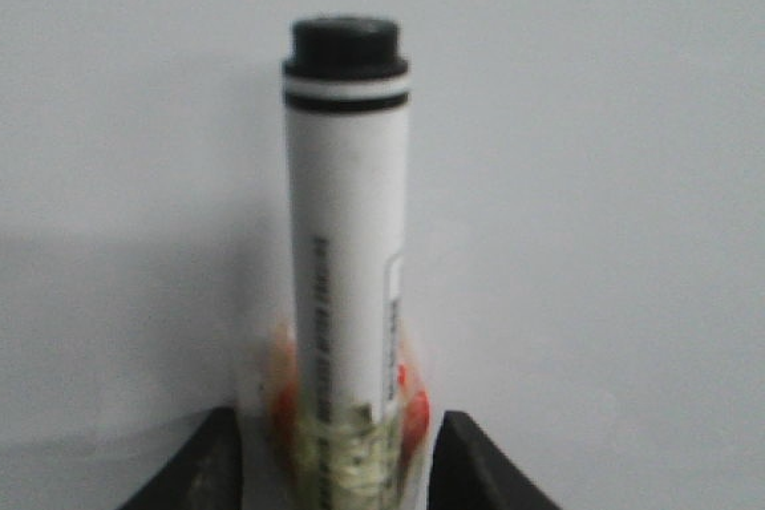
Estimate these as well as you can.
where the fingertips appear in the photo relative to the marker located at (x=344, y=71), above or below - below
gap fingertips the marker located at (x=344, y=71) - 6.9 cm
